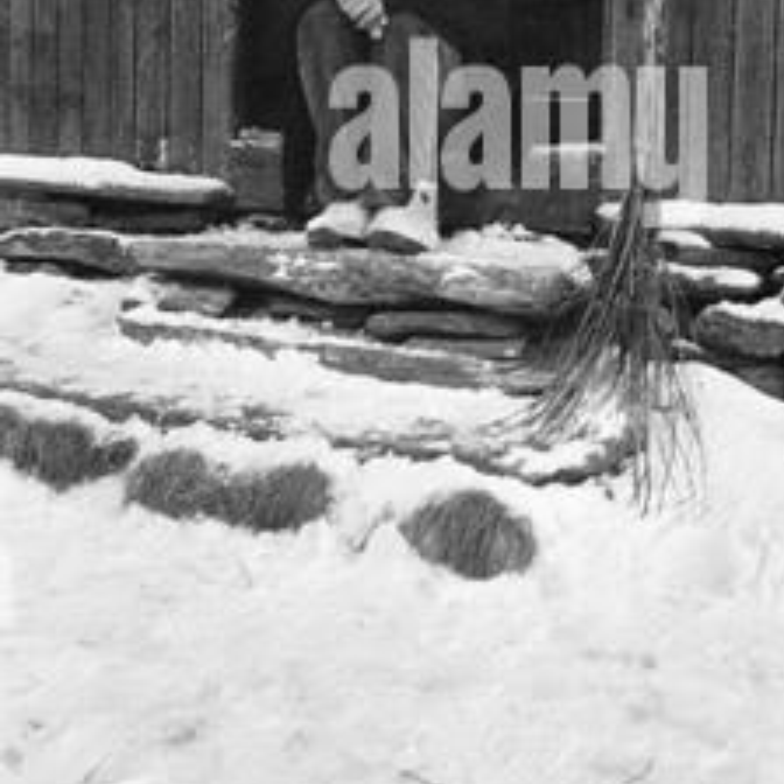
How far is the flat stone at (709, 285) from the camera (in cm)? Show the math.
Endpoints: (667, 280), (764, 287)
Actual size: about 24.8 cm
Size in the image = sqrt((764 - 667)^2 + (287 - 280)^2) = 97 px
Focal length: about 1510 px
Distance = focal length * actual size / size in the image = 1510 * 24.8 / 97 = 386.1 cm
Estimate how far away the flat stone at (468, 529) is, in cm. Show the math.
Endpoints: (412, 509), (532, 562)
Actual size: about 28.5 cm
Size in the image = sqrt((532 - 412)^2 + (562 - 509)^2) = 131 px
Distance = focal length * actual size / size in the image = 1510 * 28.5 / 131 = 328.5 cm
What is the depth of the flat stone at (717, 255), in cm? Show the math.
Endpoints: (660, 241), (771, 268)
Actual size: about 29.5 cm
Size in the image = sqrt((771 - 660)^2 + (268 - 241)^2) = 114 px
Distance = focal length * actual size / size in the image = 1510 * 29.5 / 114 = 390.7 cm
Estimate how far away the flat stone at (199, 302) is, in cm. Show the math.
Endpoints: (154, 294), (235, 303)
Actual size: about 24.3 cm
Size in the image = sqrt((235 - 154)^2 + (303 - 294)^2) = 81 px
Distance = focal length * actual size / size in the image = 1510 * 24.3 / 81 = 453.0 cm
